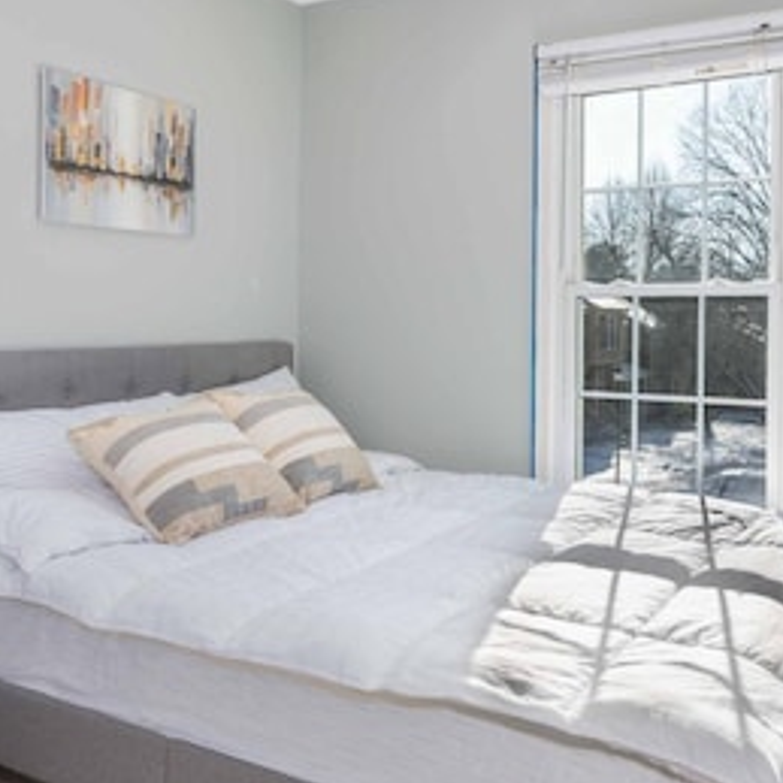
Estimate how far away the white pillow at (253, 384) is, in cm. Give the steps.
Edge pixels: (208, 396), (293, 370)
Real size ≈ 33.7 cm
Size in the image = √((293 - 208)² + (396 - 370)²) = 89 px
Focal length ≈ 960 px
Depth = focal length × real size / size in the image = 960 × 33.7 / 89 = 363.5 cm
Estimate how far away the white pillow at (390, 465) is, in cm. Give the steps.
Edge pixels: (370, 467), (424, 467)
Real size ≈ 19.0 cm
Size in the image = 424 - 370 = 54 px
Depth = focal length × real size / size in the image = 960 × 19.0 / 54 = 337.8 cm
